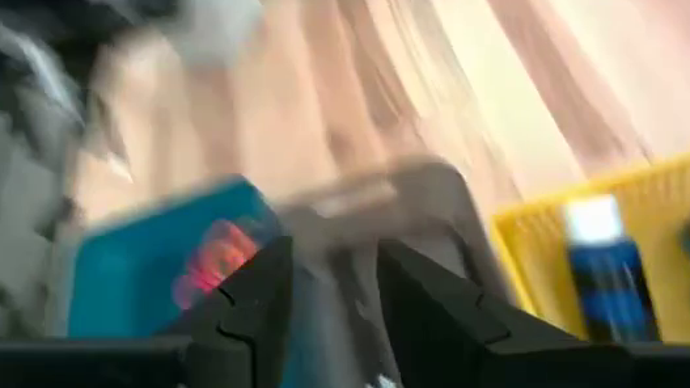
**Measuring sideways from the yellow tray at pixel (x=664, y=192), which edge of the frame, left or right, could a ruler reach only in the longest distance?**
left

**Want the yellow tray at pixel (x=664, y=192) farther from the image centre? Push it from which side, right or left?**
left

